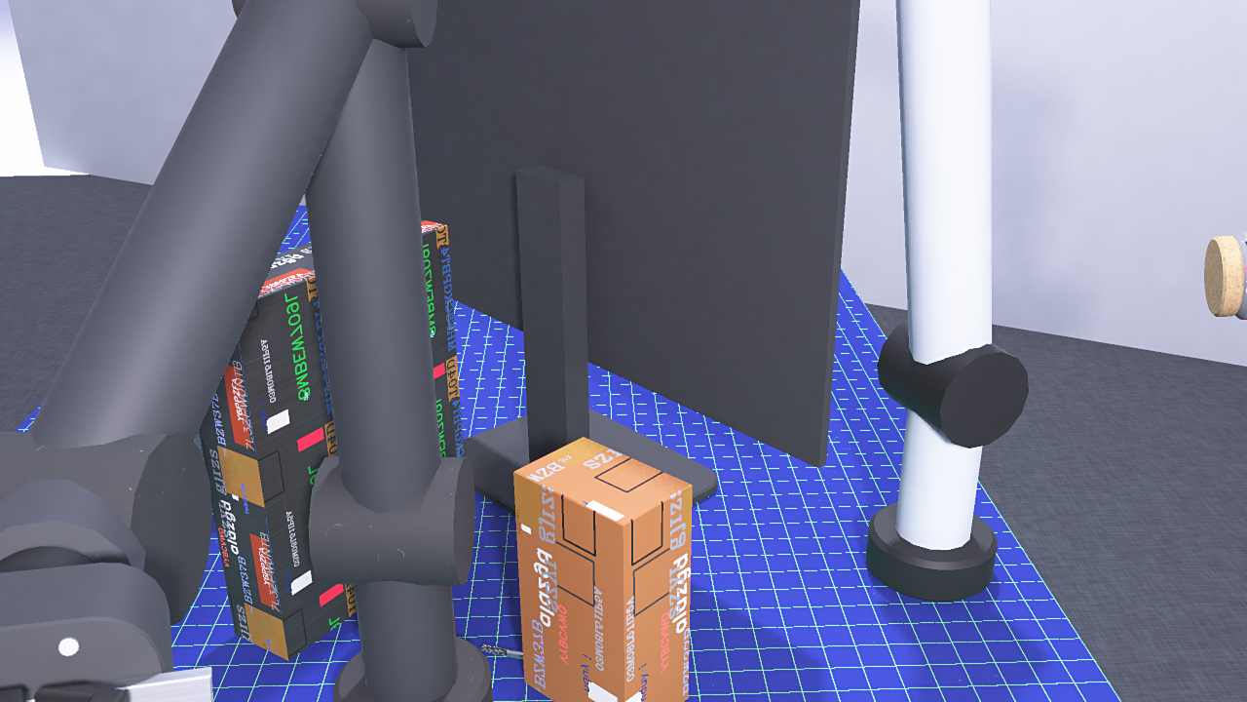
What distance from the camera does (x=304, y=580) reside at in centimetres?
78.1

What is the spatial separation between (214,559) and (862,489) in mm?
545

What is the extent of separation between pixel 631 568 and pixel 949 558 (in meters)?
0.294

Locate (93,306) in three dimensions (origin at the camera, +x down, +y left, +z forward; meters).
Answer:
(-0.018, 0.214, 0.455)

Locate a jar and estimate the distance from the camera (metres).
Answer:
[1227, 276], 0.897 metres

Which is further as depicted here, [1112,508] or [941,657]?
[1112,508]

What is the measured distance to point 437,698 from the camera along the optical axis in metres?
0.698

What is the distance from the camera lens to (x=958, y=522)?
836 mm

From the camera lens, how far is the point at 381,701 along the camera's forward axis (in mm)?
694

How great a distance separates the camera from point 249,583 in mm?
777

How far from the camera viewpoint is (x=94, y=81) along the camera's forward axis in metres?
5.036

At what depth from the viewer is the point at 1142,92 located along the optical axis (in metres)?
3.098

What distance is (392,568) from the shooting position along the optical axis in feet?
2.107

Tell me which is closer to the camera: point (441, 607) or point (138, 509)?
point (138, 509)

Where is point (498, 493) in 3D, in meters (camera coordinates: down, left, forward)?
(0.122, 0.107, 0.970)

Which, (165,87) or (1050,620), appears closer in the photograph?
(1050,620)

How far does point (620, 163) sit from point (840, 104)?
0.700ft

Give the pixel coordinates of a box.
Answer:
[603, 576]

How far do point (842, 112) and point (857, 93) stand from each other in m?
2.911
